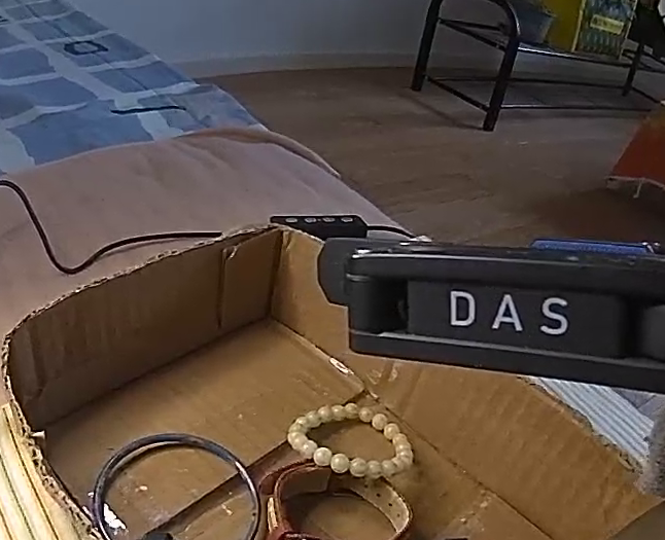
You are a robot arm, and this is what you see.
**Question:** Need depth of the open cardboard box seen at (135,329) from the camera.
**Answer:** The open cardboard box seen at (135,329) sits 29.5 cm from the camera.

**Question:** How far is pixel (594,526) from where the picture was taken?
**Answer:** From the look of it, pixel (594,526) is 25.0 cm from the camera.

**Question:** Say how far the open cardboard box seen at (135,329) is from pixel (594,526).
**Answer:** The open cardboard box seen at (135,329) and pixel (594,526) are 23.4 cm apart.

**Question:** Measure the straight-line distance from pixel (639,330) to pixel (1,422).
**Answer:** From pixel (639,330) to pixel (1,422) it is 28.2 cm.

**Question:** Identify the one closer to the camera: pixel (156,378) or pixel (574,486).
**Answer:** Of pixel (156,378) and pixel (574,486), the shallower in depth is pixel (574,486).

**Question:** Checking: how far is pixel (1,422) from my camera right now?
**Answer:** The range from the camera to pixel (1,422) is 27.1 cm.

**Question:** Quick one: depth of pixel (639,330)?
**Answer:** The camera is separated from pixel (639,330) by 9.0 cm.

